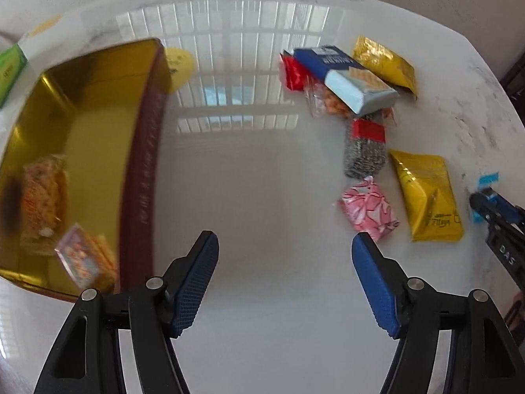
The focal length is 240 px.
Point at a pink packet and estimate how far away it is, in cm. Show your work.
Location: (364, 203)
Opposite edges: (350, 222), (386, 199)
Span in pixels = sqrt((386 - 350)**2 + (222 - 199)**2) = 43 px
Actual span ~ 3.2 cm
Distance from the camera = focal length * actual span / span in pixels = 240 * 3.2 / 43 = 17.9 cm
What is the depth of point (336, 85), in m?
0.194
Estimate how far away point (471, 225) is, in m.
0.201
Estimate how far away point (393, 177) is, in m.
0.212
